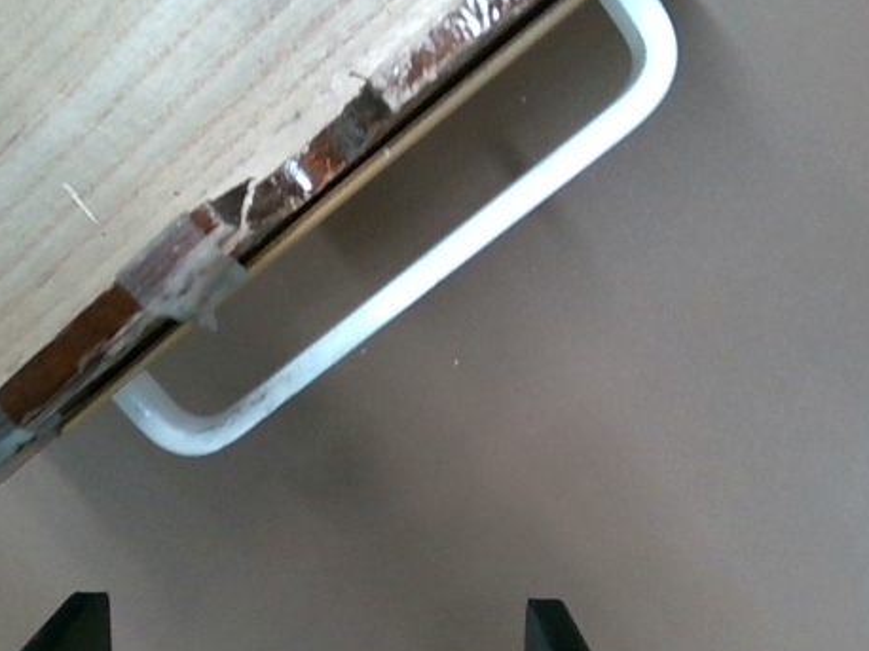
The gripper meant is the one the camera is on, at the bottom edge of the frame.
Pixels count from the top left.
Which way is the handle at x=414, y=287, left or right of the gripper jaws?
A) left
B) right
B)
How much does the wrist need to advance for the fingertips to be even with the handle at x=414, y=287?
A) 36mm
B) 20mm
A)
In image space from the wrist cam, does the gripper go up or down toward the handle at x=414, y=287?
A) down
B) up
B)
